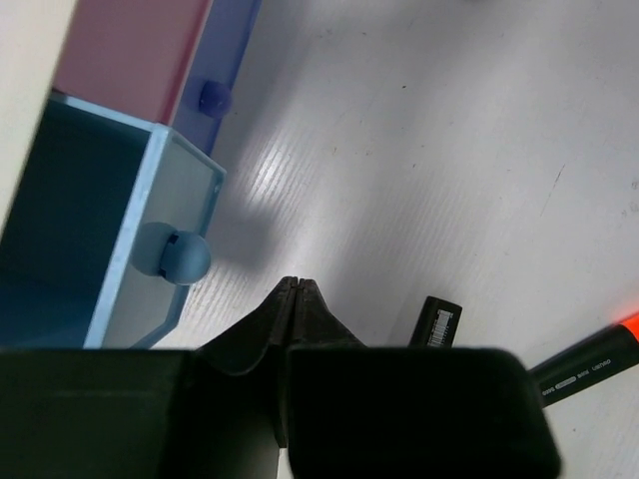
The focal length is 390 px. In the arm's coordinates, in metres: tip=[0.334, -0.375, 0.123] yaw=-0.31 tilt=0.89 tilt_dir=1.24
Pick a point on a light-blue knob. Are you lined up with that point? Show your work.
Light-blue knob: at (172, 252)
Where the gripper would land if it went straight down: (299, 269)
Error right in the picture: about -0.041 m
Error up in the picture: about 0.013 m
Picture right, in the arm's axes = (cos(yaw), sin(yaw)) = (cos(-0.31), sin(-0.31)) = (0.952, -0.305)
Picture up, in the arm's axes = (-sin(yaw), cos(yaw)) = (0.305, 0.952)
Move = error right * picture right + error up * picture up = -0.041 * (0.952, -0.305) + 0.013 * (0.305, 0.952) = (-0.035, 0.025) m
Goal = tip + move = (0.334, -0.375) + (-0.035, 0.025) = (0.299, -0.350) m
Length of the move = sqrt((-0.035)^2 + 0.025^2) = 0.043 m
Lined up (within 0.02 m)? 0.043 >= 0.02, so no
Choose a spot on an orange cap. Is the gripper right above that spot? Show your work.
Orange cap: at (635, 325)
Where the gripper would land if it went straight down: (299, 269)
Error right in the picture: about 0.219 m
Error up in the picture: about -0.035 m
Picture right, in the arm's axes = (cos(yaw), sin(yaw)) = (cos(-0.31), sin(-0.31)) = (0.952, -0.305)
Picture up, in the arm's axes = (-sin(yaw), cos(yaw)) = (0.305, 0.952)
Move = error right * picture right + error up * picture up = 0.219 * (0.952, -0.305) + (-0.035) * (0.305, 0.952) = (0.198, -0.100) m
Goal = tip + move = (0.334, -0.375) + (0.198, -0.100) = (0.532, -0.475) m
Length of the move = sqrt(0.198^2 + (-0.100)^2) = 0.222 m
Lined up (within 0.02 m)? 0.222 >= 0.02, so no
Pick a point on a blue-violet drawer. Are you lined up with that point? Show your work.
Blue-violet drawer: at (235, 41)
Where the gripper would land if it went straight down: (299, 269)
Error right in the picture: about -0.039 m
Error up in the picture: about 0.137 m
Picture right, in the arm's axes = (cos(yaw), sin(yaw)) = (cos(-0.31), sin(-0.31)) = (0.952, -0.305)
Picture up, in the arm's axes = (-sin(yaw), cos(yaw)) = (0.305, 0.952)
Move = error right * picture right + error up * picture up = -0.039 * (0.952, -0.305) + 0.137 * (0.305, 0.952) = (0.005, 0.142) m
Goal = tip + move = (0.334, -0.375) + (0.005, 0.142) = (0.339, -0.233) m
Length of the move = sqrt(0.005^2 + 0.142^2) = 0.142 m
Lined up (within 0.02 m)? 0.142 >= 0.02, so no
